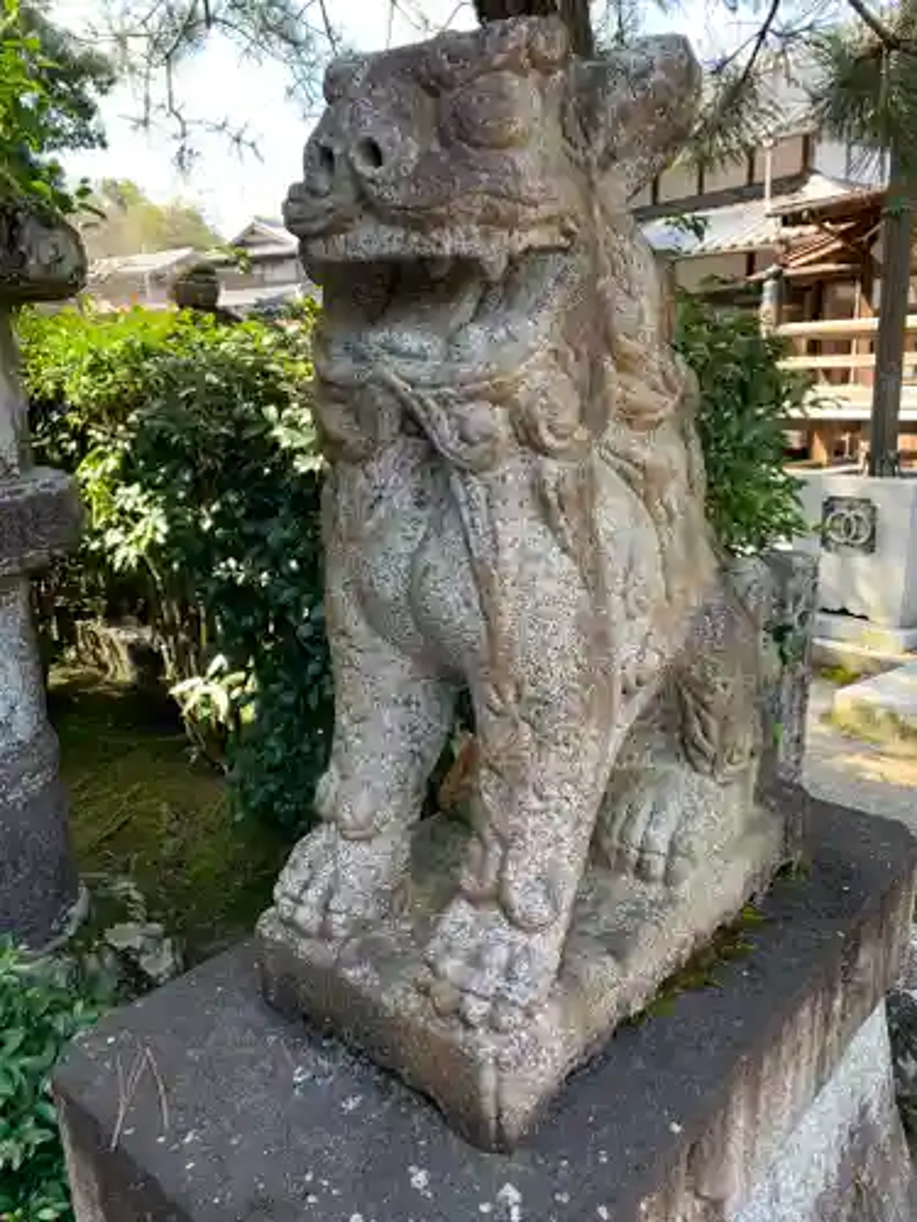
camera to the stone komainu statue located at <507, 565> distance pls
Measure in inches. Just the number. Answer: 44.7
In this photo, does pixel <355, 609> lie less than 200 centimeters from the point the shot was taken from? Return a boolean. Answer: True
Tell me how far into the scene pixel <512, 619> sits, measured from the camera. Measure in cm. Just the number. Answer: 114.4
